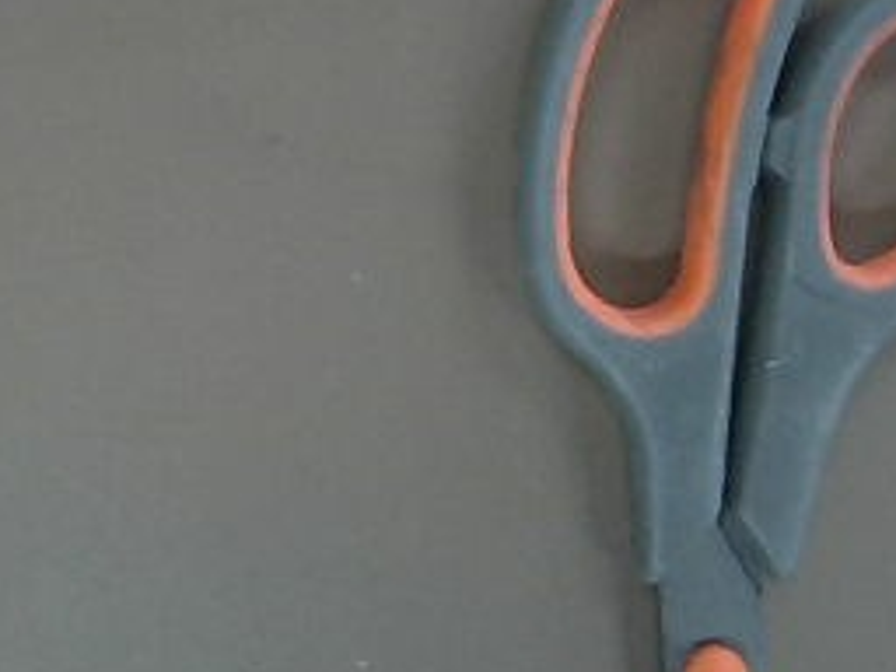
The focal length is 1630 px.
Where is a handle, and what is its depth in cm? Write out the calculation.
Location: (663, 355)
Opposite edges: (521, 188), (742, 225)
Apparent size = sqrt((742 - 521)^2 + (225 - 188)^2) = 224 px
Physical size ≈ 3.2 cm
Distance from the camera = focal length * physical size / apparent size = 1630 * 3.2 / 224 = 23.3 cm
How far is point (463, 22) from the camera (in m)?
0.235
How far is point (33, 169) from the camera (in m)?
0.233
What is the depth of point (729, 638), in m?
0.245
